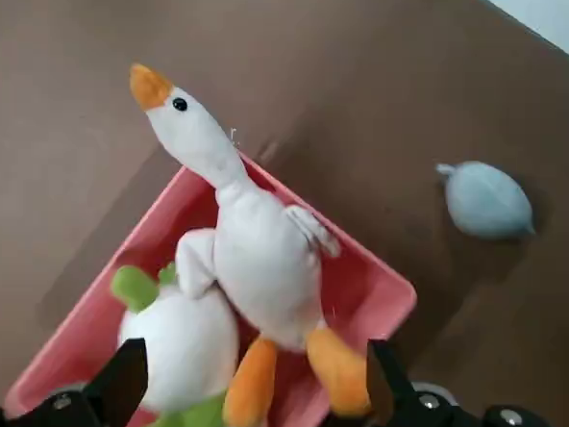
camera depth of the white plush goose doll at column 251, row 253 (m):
0.323
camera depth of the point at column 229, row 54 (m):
0.439
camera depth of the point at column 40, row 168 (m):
0.447
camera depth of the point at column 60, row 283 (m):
0.446
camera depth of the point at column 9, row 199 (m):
0.448
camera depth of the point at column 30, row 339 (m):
0.446
